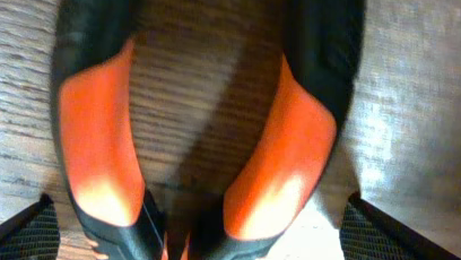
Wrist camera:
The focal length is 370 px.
how far from the orange-and-black pliers at (237, 231) are the gripper tips right now
Options: 12 mm | 23 mm
Answer: 23 mm
